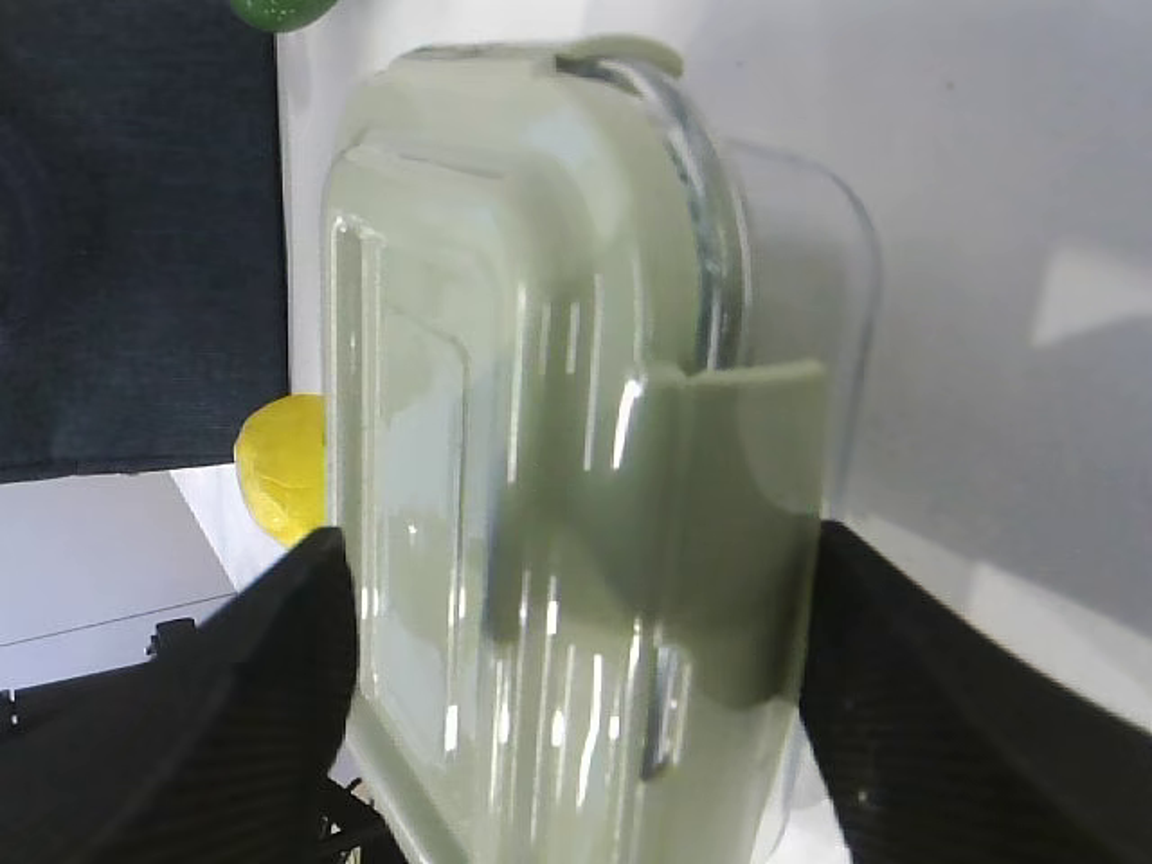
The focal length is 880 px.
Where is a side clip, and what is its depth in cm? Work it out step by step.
Pixel: (720, 522)
Edges: (723, 371), (723, 715)
Span in pixels = 715 - 371 = 344 px
Actual span ≈ 4.0 cm
Depth = focal length * actual span / span in pixels = 880 * 4.0 / 344 = 10.2 cm
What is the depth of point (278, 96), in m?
0.380
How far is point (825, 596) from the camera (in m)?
0.106
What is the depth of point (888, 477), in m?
0.135
